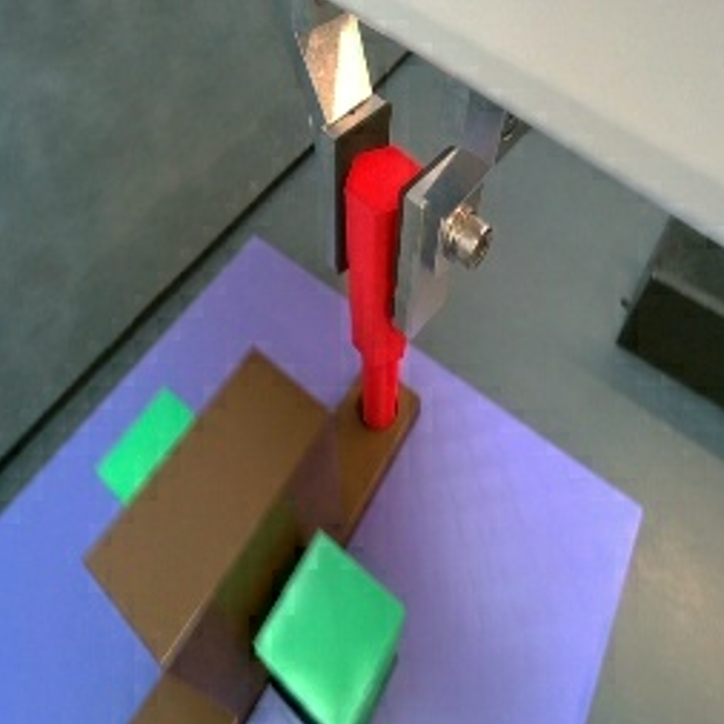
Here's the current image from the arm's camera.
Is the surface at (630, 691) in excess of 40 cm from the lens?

No

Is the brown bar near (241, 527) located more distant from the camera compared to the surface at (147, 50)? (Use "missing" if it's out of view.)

No

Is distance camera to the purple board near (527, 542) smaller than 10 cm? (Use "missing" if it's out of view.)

No

